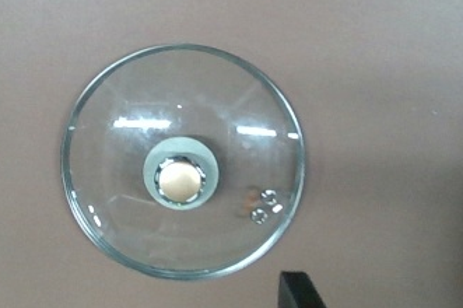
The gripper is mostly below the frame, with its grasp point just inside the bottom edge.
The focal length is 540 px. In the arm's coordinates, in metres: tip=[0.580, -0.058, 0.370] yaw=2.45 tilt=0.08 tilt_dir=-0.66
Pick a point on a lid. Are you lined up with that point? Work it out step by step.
Lid: pixel (185, 146)
Where the gripper would land: (176, 123)
Offset right in the picture ≈ 0.010 m
Offset up in the picture ≈ -0.017 m
Picture right, in the arm's axes = (cos(yaw), sin(yaw)) = (cos(2.45), sin(2.45)) = (-0.770, 0.638)
Picture up, in the arm's axes = (-sin(yaw), cos(yaw)) = (-0.638, -0.770)
Move = offset right × picture right + offset up × picture up = 0.010 × (-0.770, 0.638) + (-0.017) × (-0.638, -0.770) = (0.003, 0.019) m
Target = tip + move = (0.580, -0.058) + (0.003, 0.019) = (0.583, -0.039) m
Length of the move = √(0.003² + 0.019²) = 0.019 m
Lined up (within 0.02 m)? 0.019 < 0.02, so yes
